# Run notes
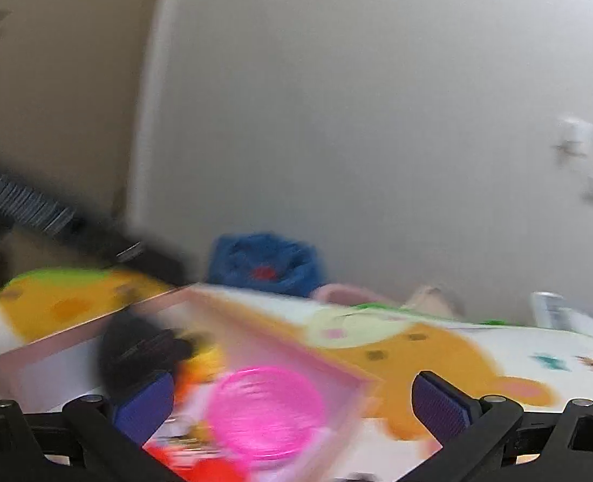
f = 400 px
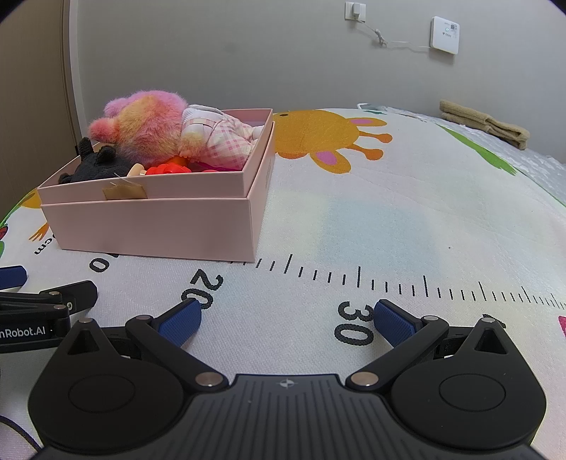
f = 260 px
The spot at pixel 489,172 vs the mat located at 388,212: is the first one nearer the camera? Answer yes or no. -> No
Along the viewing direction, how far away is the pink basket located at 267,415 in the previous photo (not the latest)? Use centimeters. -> 26.9
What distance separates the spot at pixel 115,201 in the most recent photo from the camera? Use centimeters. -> 15.0
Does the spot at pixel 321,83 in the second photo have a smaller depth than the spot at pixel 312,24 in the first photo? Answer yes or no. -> Yes
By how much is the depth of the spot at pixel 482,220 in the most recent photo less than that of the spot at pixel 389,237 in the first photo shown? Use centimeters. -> 90.7
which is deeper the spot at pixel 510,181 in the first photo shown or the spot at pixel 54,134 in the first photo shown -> spot at pixel 54,134 in the first photo shown
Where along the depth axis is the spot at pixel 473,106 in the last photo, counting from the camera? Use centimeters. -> 86.9
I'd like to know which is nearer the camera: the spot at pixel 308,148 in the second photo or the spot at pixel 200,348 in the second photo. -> spot at pixel 200,348 in the second photo
